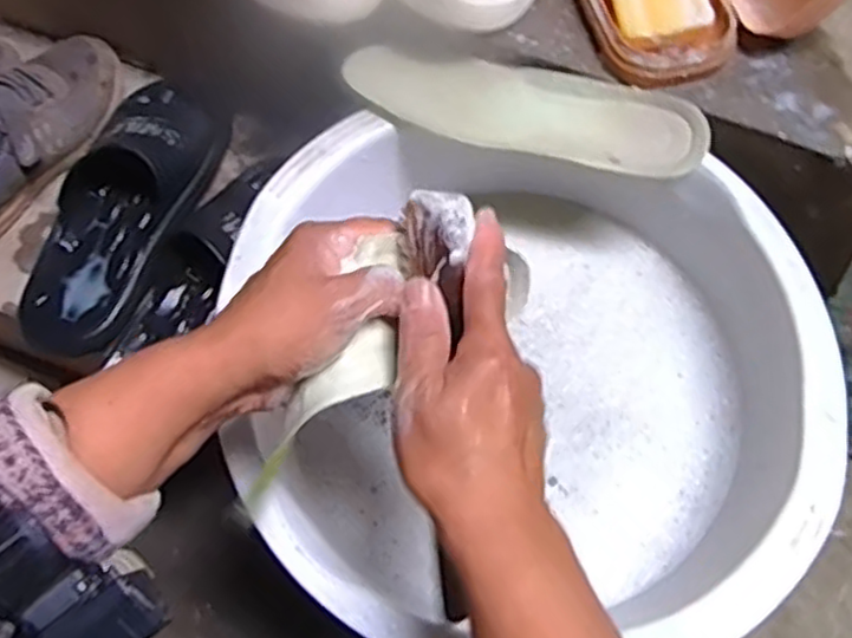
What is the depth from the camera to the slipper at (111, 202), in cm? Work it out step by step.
Edges: (189, 93), (39, 351)
True span across the line of sight: about 26.7 cm
Span in the image = sqrt((189 - 39)^2 + (351 - 93)^2) = 298 px
Focal length: about 800 px
Distance = focal length * true span / span in the image = 800 * 26.7 / 298 = 71.7 cm
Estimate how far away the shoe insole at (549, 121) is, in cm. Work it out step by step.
Edges: (342, 75), (709, 144)
True span across the line of sight: about 26.2 cm
Span in the image = sqrt((709 - 342)^2 + (144 - 75)^2) = 373 px
Distance = focal length * true span / span in the image = 800 * 26.2 / 373 = 56.2 cm
